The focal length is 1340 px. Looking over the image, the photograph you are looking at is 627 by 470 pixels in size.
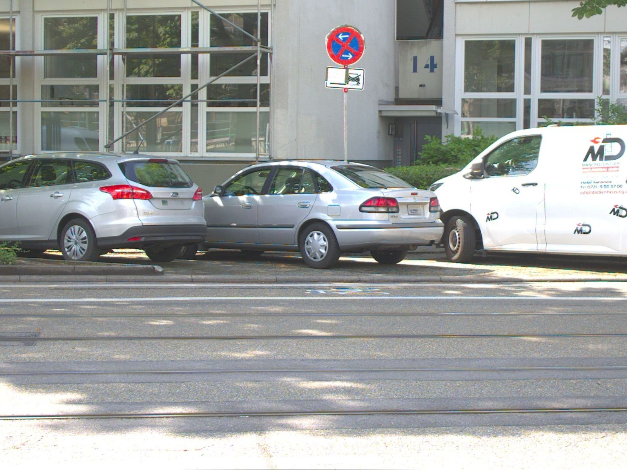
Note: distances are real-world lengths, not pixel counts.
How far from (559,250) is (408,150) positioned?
49.9 feet

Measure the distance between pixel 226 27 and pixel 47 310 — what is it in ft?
62.5

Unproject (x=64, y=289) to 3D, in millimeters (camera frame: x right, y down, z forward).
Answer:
(-2748, 595, 14765)

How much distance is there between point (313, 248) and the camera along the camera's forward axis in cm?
1774

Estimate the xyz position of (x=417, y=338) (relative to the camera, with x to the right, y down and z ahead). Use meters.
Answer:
(0.84, 0.83, 10.89)

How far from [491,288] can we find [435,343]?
497 cm

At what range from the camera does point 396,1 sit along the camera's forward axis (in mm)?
31839

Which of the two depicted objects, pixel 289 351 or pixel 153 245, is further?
pixel 153 245

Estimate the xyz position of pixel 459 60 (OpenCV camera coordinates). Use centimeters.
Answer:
(343, -407, 3157)

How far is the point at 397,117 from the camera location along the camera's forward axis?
32259 mm

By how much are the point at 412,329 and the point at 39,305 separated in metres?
3.84

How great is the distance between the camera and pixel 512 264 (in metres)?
19.0

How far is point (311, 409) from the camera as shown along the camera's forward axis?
789cm

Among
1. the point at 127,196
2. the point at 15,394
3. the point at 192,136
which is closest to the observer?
the point at 15,394

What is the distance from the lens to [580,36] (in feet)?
101

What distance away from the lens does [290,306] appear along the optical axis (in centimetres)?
1294

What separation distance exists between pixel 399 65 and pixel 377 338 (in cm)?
2211

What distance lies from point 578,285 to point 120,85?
12327mm

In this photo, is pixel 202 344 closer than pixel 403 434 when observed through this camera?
No

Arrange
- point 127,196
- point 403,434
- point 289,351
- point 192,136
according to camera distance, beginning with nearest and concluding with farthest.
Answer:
point 403,434 < point 289,351 < point 127,196 < point 192,136

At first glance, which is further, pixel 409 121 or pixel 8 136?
pixel 409 121

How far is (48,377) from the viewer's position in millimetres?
8814

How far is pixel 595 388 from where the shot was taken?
8765 mm
